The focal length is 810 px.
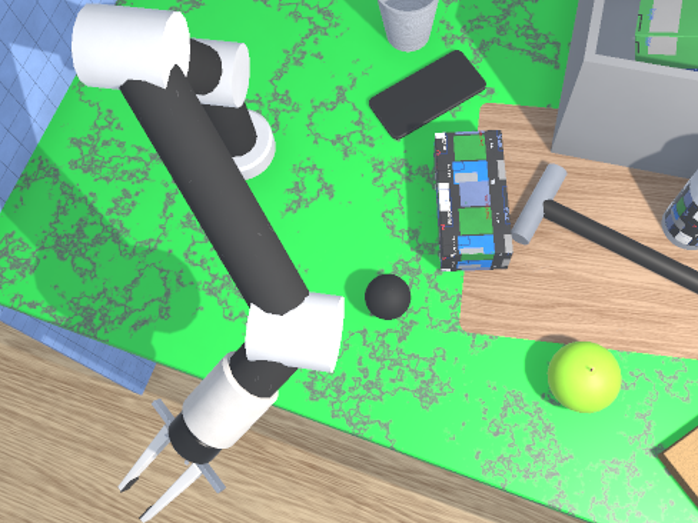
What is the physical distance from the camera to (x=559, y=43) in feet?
3.68

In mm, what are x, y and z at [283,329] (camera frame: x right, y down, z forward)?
(-59, 61, 729)

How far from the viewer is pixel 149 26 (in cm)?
67.0

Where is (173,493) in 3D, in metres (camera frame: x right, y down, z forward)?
(-0.180, 0.238, 0.836)

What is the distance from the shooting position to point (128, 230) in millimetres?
1074

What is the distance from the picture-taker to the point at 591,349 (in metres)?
0.91

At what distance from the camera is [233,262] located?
2.378 feet

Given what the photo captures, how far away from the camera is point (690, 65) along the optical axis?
0.90 metres

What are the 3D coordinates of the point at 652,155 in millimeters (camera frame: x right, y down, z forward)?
(382, -134, 1008)

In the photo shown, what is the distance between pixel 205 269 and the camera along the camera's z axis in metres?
1.05

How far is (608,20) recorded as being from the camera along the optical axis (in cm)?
112.4

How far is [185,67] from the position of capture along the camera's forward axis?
729 mm
